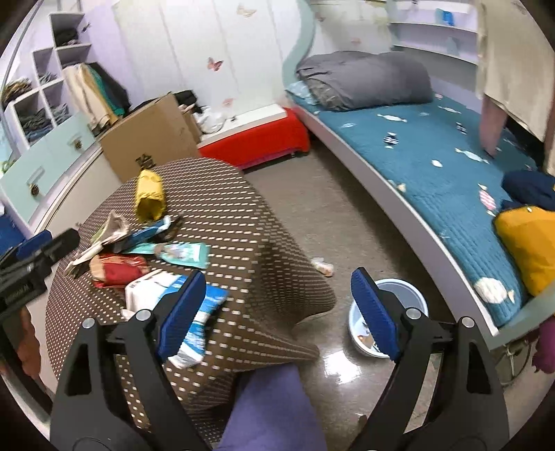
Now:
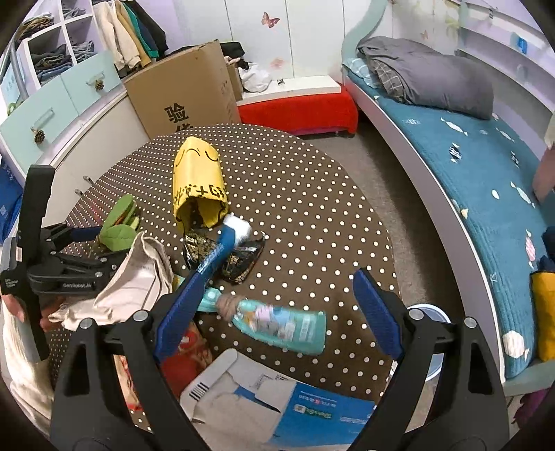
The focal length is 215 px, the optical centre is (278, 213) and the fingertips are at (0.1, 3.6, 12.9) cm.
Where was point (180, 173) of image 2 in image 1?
[137, 190]
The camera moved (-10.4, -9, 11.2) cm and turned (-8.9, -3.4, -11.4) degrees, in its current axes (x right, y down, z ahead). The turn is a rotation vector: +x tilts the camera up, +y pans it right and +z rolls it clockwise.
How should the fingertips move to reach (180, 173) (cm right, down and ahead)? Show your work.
Match in image 1: (137, 190)
Lens distortion: too large to triangulate
Depth ≈ 18.2 cm
Right of the camera ≈ -9.1 cm
Down from the camera ≈ -3.7 cm
From the fingertips = (right, down, depth) − fingertips = (-9.1, -3.7, 18.2) − (0.1, 3.6, 12.9) = (-9.2, -7.3, 5.3) cm
Between the fingers? no
